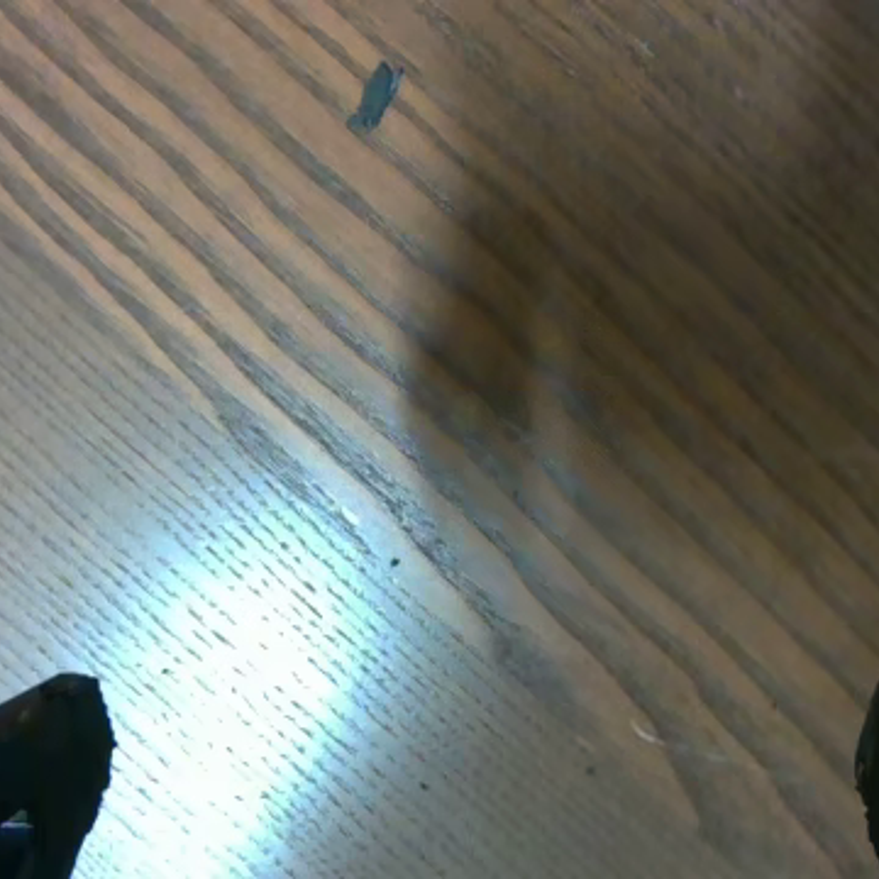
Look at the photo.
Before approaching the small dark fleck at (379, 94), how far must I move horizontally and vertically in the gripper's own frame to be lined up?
left 1.8 centimeters, up 6.5 centimeters
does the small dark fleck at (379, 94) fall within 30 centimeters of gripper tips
yep
